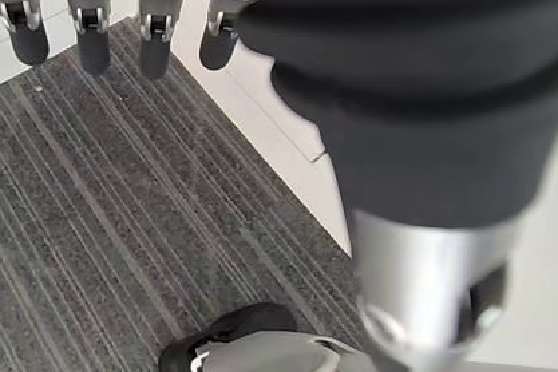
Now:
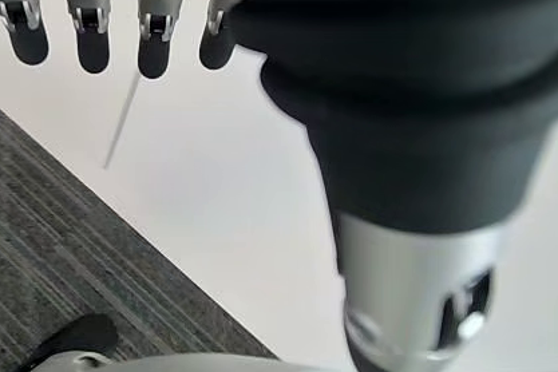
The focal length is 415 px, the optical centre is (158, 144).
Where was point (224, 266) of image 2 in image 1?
hidden
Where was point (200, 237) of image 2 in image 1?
hidden
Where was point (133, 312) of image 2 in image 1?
[310, 311]
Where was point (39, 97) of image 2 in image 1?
[243, 76]
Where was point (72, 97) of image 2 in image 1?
hidden
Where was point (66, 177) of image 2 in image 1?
[255, 160]
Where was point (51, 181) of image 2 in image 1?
[240, 161]
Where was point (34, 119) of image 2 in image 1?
[230, 97]
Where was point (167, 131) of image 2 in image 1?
hidden
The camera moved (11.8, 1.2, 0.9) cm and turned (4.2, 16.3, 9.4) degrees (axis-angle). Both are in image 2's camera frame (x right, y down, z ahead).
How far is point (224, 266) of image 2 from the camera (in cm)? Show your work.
In image 1: hidden, so can't triangulate
Depth ≈ 59.0 cm
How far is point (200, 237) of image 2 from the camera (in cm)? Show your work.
In image 1: hidden, so can't triangulate
Depth ≈ 57.9 cm
